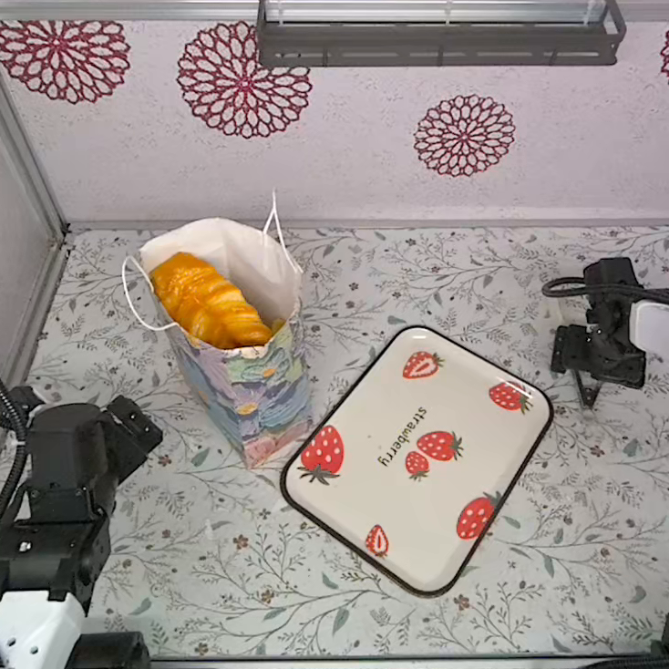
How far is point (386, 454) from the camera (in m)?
0.95
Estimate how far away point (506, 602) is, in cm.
83.3
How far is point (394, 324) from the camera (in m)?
1.11
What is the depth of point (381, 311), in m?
1.13
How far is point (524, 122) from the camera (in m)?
1.13
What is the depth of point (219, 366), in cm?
76.9
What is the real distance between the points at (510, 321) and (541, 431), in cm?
20.7
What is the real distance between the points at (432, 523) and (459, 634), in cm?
13.5
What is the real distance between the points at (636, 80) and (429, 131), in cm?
33.1
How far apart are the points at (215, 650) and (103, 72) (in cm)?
82.8
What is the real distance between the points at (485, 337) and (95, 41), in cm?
74.8
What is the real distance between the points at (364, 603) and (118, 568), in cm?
31.3
